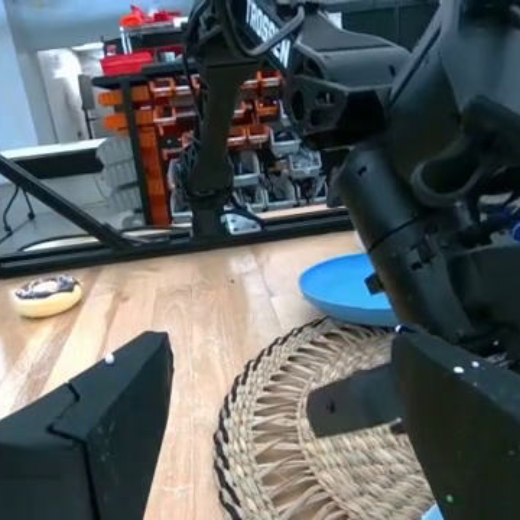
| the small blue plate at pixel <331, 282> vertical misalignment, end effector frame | Down: 15.3 centimeters |
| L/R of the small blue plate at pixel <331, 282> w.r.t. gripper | Right |
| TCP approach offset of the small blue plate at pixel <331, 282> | 39.8 centimeters |
